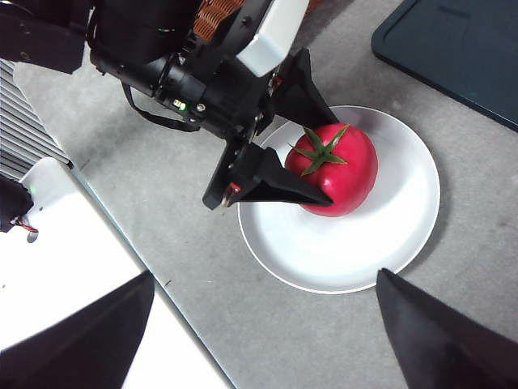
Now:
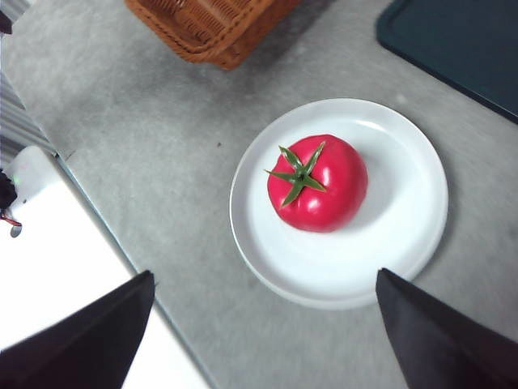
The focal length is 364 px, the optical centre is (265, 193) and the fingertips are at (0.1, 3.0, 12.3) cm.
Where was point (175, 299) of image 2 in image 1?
[186, 295]
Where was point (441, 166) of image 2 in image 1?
[435, 164]
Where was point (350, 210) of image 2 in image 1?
[361, 193]
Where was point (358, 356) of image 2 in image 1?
[361, 341]
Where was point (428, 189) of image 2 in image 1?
[424, 184]
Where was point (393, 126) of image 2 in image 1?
[391, 130]
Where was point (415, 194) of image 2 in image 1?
[413, 189]
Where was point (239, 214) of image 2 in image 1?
[246, 211]
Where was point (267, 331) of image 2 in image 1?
[275, 321]
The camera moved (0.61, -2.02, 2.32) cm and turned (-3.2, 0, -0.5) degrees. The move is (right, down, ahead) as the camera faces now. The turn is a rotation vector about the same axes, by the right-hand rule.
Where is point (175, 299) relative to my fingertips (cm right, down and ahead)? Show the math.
Same point in image 1: (186, 295)
Lens distortion: small
Corrected for the turn = (186, 295) rotated by (3.2, 0, 0.5) degrees = (186, 273)
Shift in y = 273 - 299 = -26 px
Pixels from centre = 273 - 193 = 80 px
Depth = (focal length * move down - pixels from centre * move ahead) / shift = (364 * (-2.02) - 80 * 2.32) / (-26) = (-735.28 - 185.6) / (-26) = -920.88 / (-26) = 35.4 cm
Right of the camera = (x - centre x) * depth / focal length = (175 - 265) * 35.4 / 364 = -8.8 cm
Down from the camera = (y - centre y) * depth / focal length = (299 - 193) * 35.4 / 364 = 10.3 cm
Offset = (right, down, depth) - fingertips = (-8.8, 10.3, 35.4) - (0.1, 3.0, 12.3) = (-8.9, 7.3, 23.1) cm
Would the fingertips close on that exact spot? no
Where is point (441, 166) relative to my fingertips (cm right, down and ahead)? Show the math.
Same point in image 1: (435, 164)
Lens distortion: small
Corrected for the turn = (435, 164) rotated by (3.2, 0, 0.5) degrees = (436, 145)
Shift in y = 145 - 166 = -21 px
Pixels from centre = 145 - 193 = -48 px
Depth = (focal length * move down - pixels from centre * move ahead) / shift = (364 * (-2.02) - (-48) * 2.32) / (-21) = (-735.28 - (-111.36)) / (-21) = -623.92 / (-21) = 29.7 cm
Right of the camera = (x - centre x) * depth / focal length = (441 - 265) * 29.7 / 364 = 14.4 cm
Down from the camera = (y - centre y) * depth / focal length = (166 - 193) * 29.7 / 364 = -2.2 cm
Offset = (right, down, depth) - fingertips = (14.4, -2.2, 29.7) - (0.1, 3.0, 12.3) = (14.3, -5.2, 17.4) cm
Would the fingertips close on that exact spot? no
